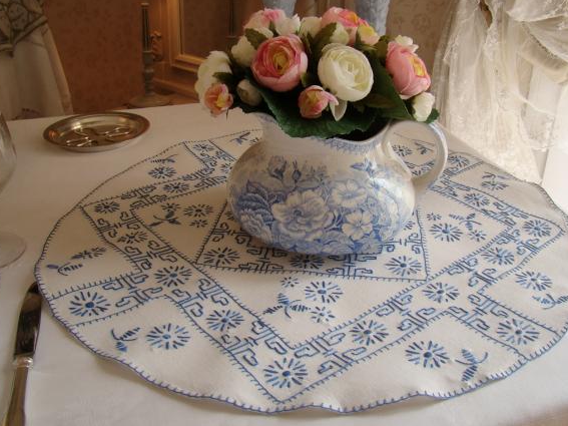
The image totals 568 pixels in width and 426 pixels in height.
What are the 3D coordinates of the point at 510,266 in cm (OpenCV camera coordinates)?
(29, 7, 74)

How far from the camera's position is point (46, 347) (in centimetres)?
60

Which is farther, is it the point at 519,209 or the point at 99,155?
the point at 99,155

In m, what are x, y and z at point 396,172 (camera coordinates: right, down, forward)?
(0.14, -0.05, 0.73)

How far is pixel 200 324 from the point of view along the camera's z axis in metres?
0.63

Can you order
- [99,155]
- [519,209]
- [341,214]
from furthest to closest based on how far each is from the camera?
[99,155]
[519,209]
[341,214]

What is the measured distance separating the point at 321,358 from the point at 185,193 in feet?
1.42

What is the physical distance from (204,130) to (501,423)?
33.2 inches

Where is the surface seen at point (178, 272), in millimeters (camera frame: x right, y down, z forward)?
(-129, 73, 725)

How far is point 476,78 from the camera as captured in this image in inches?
64.4

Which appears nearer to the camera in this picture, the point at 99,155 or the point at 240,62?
the point at 240,62

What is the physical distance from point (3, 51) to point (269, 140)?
5.58ft

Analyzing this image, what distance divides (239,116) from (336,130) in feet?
2.21

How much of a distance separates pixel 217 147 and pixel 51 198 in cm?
32

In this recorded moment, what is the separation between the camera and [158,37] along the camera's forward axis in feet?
9.30

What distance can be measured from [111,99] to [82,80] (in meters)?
0.19

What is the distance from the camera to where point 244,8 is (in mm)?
2458

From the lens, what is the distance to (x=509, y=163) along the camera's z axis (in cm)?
167

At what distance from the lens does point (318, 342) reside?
61cm

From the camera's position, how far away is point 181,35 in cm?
271

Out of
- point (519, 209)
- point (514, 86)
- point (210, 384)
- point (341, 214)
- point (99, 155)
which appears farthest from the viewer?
point (514, 86)

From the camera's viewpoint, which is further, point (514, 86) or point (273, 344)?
point (514, 86)

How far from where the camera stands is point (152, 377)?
1.83 ft
